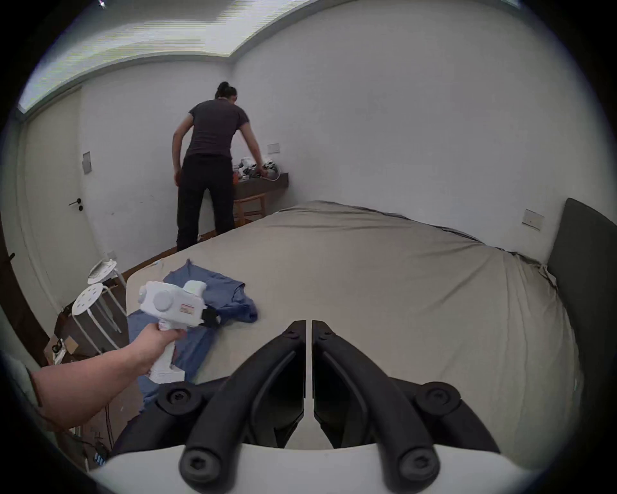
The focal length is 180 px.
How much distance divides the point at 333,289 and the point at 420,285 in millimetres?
309

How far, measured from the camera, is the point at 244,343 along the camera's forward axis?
0.396 m

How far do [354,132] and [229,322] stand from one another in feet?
4.376

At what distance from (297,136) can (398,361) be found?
1664 mm

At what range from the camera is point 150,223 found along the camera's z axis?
146.0 centimetres

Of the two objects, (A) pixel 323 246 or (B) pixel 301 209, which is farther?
(B) pixel 301 209

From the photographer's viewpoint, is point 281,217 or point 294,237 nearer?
point 294,237

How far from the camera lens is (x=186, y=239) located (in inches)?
41.61

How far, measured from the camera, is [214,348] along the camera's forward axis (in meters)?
0.374

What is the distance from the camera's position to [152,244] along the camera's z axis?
59.75 inches

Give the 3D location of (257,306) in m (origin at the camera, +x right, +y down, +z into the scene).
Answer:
(-0.150, 0.175, 0.510)

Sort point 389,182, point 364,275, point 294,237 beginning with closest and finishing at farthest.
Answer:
point 364,275, point 294,237, point 389,182

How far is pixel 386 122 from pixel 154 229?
2.321 m

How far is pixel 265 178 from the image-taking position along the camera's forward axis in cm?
147.9

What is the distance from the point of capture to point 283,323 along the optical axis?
0.456 metres

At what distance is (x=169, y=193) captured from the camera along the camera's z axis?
1548mm

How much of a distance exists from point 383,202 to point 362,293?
2.906 ft

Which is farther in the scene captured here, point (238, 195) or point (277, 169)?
point (277, 169)

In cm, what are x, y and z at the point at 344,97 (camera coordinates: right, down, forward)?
(26.0, -108.2, 101.6)

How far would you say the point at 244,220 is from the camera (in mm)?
1410

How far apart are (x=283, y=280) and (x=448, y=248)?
0.826m

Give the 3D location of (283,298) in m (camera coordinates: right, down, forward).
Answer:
(-0.074, 0.155, 0.541)

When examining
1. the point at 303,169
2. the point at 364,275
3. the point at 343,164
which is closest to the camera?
the point at 364,275
